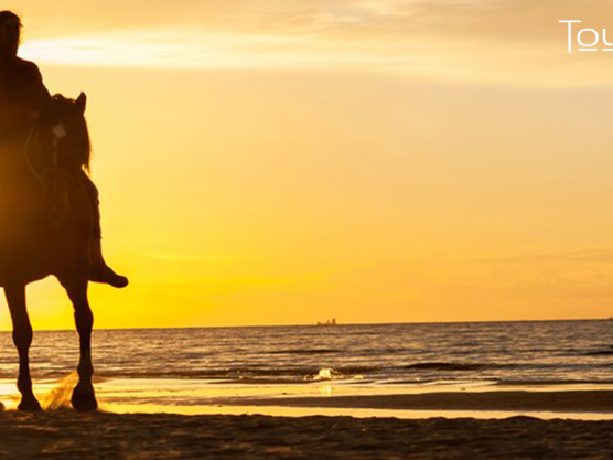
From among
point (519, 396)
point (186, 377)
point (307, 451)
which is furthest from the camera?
point (186, 377)

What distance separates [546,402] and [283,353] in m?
44.7

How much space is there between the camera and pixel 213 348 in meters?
78.3

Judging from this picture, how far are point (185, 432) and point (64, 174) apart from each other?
314 centimetres

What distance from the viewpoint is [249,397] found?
22.1 metres

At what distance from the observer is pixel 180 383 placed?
29.4 metres

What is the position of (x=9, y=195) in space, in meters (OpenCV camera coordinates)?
(-2.93, -0.34, 13.25)

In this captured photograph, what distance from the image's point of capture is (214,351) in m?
69.8

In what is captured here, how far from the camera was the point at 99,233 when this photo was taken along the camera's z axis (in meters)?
14.0

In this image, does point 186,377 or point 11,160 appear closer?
point 11,160

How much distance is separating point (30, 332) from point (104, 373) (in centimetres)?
2496

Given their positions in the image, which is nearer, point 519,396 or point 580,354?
point 519,396

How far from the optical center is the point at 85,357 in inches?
557

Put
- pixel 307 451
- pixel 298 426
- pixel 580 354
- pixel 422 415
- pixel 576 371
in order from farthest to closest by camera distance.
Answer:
pixel 580 354 > pixel 576 371 > pixel 422 415 > pixel 298 426 > pixel 307 451

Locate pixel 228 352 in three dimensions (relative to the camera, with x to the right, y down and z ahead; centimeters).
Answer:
(-384, 604, 6714)

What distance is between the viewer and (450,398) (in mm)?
21800

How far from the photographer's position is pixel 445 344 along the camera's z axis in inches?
2963

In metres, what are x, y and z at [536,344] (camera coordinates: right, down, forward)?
(12.19, 6.11, 74.14)

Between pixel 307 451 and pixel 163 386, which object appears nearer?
pixel 307 451

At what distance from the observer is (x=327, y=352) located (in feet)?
215

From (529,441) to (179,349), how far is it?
218 feet

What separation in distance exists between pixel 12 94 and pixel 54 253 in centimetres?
164

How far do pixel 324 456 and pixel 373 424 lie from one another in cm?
258
